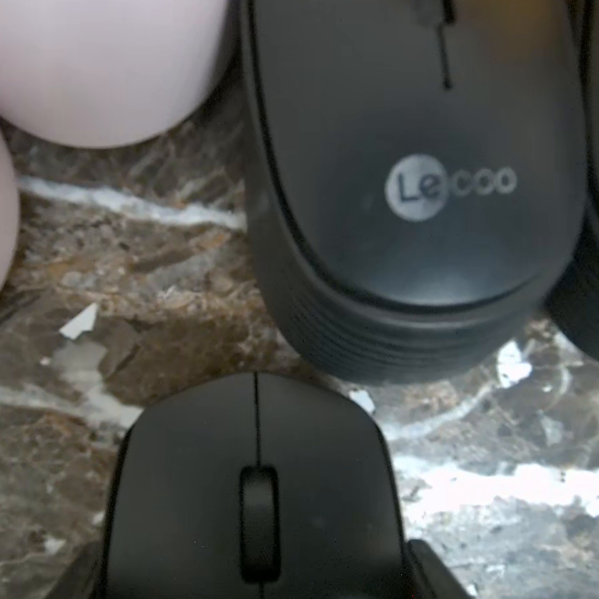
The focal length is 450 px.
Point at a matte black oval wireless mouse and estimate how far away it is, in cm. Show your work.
Pixel: (254, 588)
Edge pixels: (106, 543), (402, 543)
Apparent span = 402 - 106 = 296 px
Real span ≈ 5.4 cm
Depth = focal length · real span / apparent span = 450 · 5.4 / 296 = 8.2 cm
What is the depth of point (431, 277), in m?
0.07
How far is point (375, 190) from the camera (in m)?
0.07
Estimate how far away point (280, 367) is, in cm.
9.9
